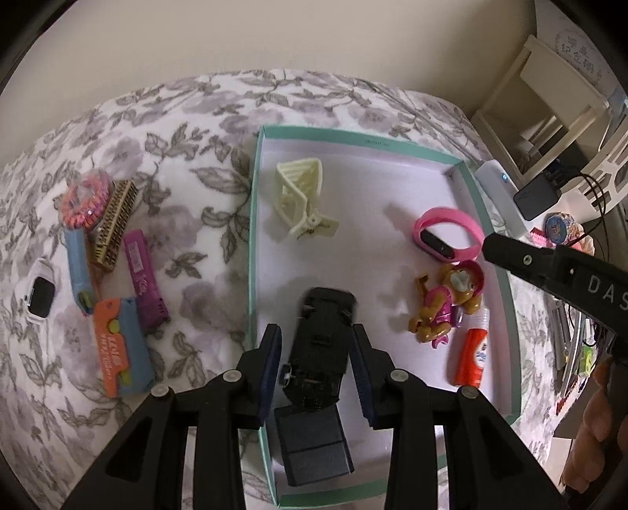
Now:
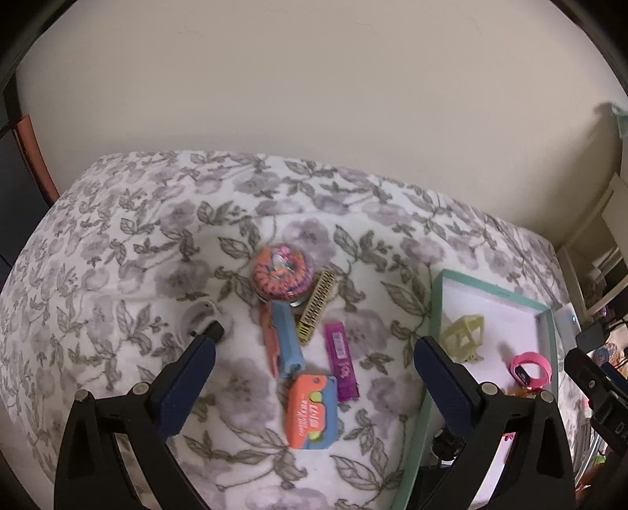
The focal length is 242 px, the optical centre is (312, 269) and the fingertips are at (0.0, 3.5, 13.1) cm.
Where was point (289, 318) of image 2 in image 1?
[74, 244]
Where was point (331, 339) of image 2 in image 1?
[128, 252]
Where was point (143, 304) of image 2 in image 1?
[10, 294]
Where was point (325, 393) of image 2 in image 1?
[120, 319]
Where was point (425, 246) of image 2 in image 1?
[255, 117]
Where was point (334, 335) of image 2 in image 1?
[129, 247]
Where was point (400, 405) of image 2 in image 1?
[228, 316]
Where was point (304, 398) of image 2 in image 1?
[102, 332]
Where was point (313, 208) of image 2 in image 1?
[130, 129]
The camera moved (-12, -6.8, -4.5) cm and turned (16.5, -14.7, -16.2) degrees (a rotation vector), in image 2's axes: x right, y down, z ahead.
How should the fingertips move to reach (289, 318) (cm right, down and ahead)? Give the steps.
In image 1: (74, 244)
Lens distortion: too large to triangulate
Estimated depth ≈ 20.9 cm
Right of the camera = (x - centre x) × depth / focal length = (289 - 312) × 20.9 / 242 = -2.0 cm
Down from the camera = (y - centre y) × depth / focal length = (318 - 269) × 20.9 / 242 = 4.2 cm
From the fingertips = (right, down, depth) - fingertips = (-2.0, 4.2, 20.9) - (0.0, 3.5, 13.1) = (-2.0, 0.7, 7.8) cm
If I closed now, would that point be between the fingertips? no
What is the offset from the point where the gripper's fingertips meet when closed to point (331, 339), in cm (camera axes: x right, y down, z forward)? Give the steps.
In image 1: (128, 252)
Lens distortion: too large to triangulate
Estimated depth ≈ 23.0 cm
Right of the camera ≈ 1.9 cm
Down from the camera ≈ 6.8 cm
From the fingertips = (right, down, depth) - fingertips = (1.9, 6.8, 23.0) - (0.0, 3.5, 13.1) = (1.9, 3.3, 9.9) cm
If I closed now, would that point be between the fingertips? no
